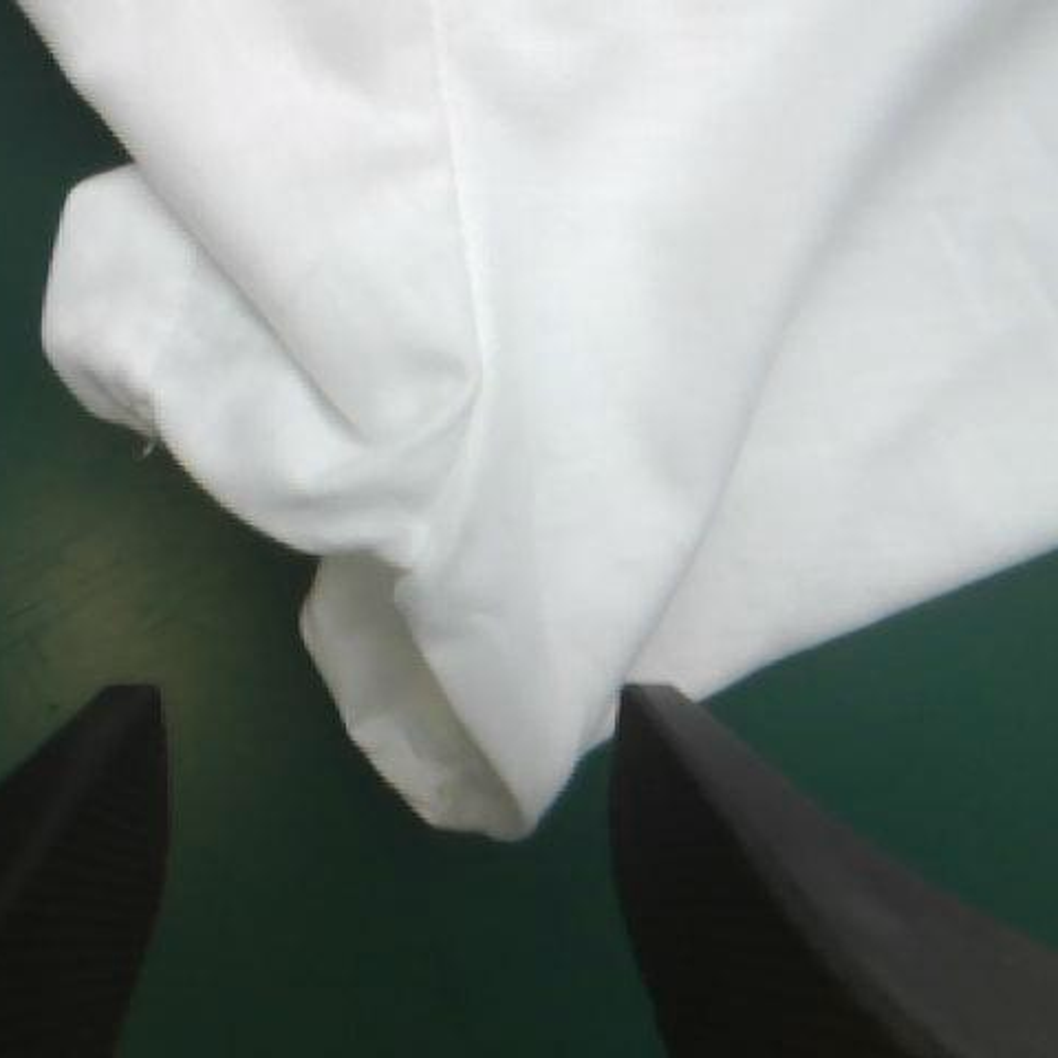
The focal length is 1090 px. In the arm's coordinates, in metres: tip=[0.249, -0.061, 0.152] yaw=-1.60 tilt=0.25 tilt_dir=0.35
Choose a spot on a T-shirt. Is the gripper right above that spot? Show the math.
T-shirt: pixel (439, 752)
Spot straight below the gripper: (419, 666)
Error right in the image ≈ 0.001 m
Error up in the image ≈ -0.021 m
Image right, in the arm's axes = (cos(yaw), sin(yaw)) = (cos(-1.60), sin(-1.60)) = (-0.029, -1.000)
Image up, in the arm's axes = (-sin(yaw), cos(yaw)) = (1.000, -0.029)
Move = error right * image right + error up * image up = 0.001 * (-0.029, -1.000) + (-0.021) * (1.000, -0.029) = (-0.021, 0.000) m
New position = tip + move = (0.249, -0.061) + (-0.021, 0.000) = (0.228, -0.061) m
Distance to move = sqrt((-0.021)^2 + 0.000^2) = 0.021 m
Lined up (within 0.02 m)? 0.021 >= 0.02, so no
